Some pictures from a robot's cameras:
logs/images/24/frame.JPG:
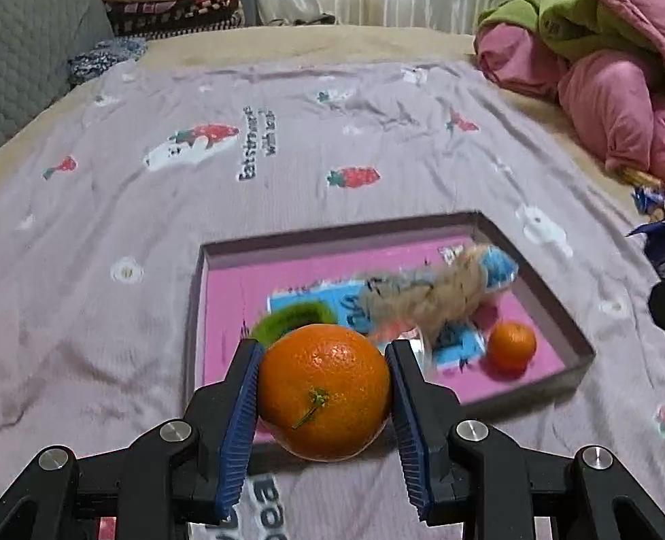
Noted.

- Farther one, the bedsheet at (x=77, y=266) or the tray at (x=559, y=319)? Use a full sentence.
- Of the bedsheet at (x=77, y=266) and the tray at (x=559, y=319), the one sitting further away is the bedsheet.
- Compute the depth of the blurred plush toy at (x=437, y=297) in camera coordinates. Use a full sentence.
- The distance between the camera and the blurred plush toy at (x=437, y=297) comes out to 31.3 cm.
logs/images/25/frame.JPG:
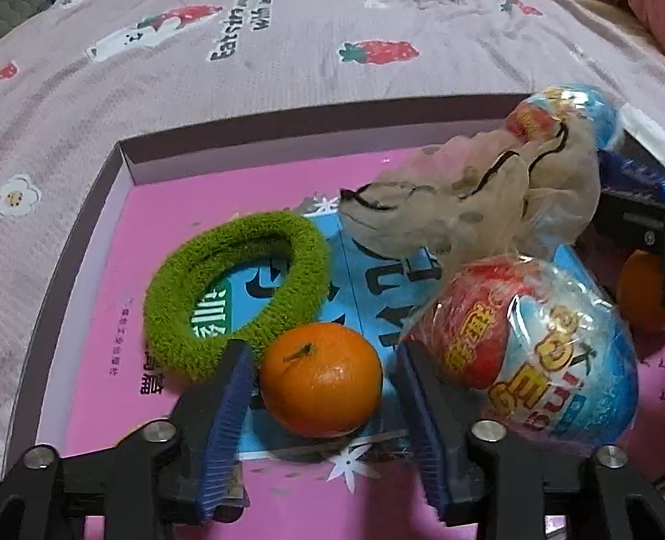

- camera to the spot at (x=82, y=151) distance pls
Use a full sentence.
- The depth of the spot at (x=82, y=151) is 25.0 cm.
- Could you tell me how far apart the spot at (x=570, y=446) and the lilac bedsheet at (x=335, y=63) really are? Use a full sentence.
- Taking depth into account, the spot at (x=570, y=446) and the lilac bedsheet at (x=335, y=63) are 33.1 cm apart.
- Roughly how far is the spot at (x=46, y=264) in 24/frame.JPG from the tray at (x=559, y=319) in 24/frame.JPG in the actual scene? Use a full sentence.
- A straight line from the spot at (x=46, y=264) in 24/frame.JPG to the tray at (x=559, y=319) in 24/frame.JPG would be 53.0 cm long.
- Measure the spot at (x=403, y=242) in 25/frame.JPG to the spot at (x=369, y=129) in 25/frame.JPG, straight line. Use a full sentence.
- distance from the spot at (x=403, y=242) in 25/frame.JPG to the spot at (x=369, y=129) in 25/frame.JPG is roughly 11.0 cm
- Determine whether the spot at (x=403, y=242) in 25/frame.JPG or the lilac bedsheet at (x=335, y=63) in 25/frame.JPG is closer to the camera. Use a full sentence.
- The nearer to the camera, of the spot at (x=403, y=242) in 25/frame.JPG and the lilac bedsheet at (x=335, y=63) in 25/frame.JPG, is the spot at (x=403, y=242) in 25/frame.JPG.
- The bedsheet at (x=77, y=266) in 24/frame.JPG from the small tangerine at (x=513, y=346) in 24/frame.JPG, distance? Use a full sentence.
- Measured in 3D, the distance from the bedsheet at (x=77, y=266) in 24/frame.JPG to the small tangerine at (x=513, y=346) in 24/frame.JPG is 43.0 cm.
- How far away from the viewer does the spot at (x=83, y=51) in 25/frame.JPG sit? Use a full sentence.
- The spot at (x=83, y=51) in 25/frame.JPG lies at roughly 37.0 cm from the camera.
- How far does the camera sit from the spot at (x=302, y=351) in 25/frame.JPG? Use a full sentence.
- Along the camera's viewing axis, the spot at (x=302, y=351) in 25/frame.JPG is 12.0 cm out.
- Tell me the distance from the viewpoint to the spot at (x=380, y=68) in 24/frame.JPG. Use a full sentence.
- The image puts the spot at (x=380, y=68) in 24/frame.JPG at a depth of 93.1 cm.
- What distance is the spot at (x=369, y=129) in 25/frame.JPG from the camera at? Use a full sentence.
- The spot at (x=369, y=129) in 25/frame.JPG is at a depth of 23.4 cm.
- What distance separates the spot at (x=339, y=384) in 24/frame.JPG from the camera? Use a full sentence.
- The estimated depth of the spot at (x=339, y=384) in 24/frame.JPG from the camera is 10.0 cm.
